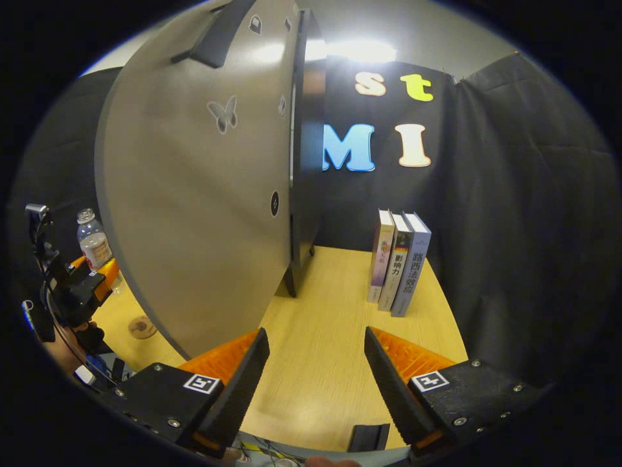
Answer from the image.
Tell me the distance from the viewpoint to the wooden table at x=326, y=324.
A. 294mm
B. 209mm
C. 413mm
C
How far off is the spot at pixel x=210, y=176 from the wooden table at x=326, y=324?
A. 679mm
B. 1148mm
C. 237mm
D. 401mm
D
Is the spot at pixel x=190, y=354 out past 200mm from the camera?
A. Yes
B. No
B
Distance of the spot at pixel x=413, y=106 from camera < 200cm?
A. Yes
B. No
A
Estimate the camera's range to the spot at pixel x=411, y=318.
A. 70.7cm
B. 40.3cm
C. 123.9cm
B
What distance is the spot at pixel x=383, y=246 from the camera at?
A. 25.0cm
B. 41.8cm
B
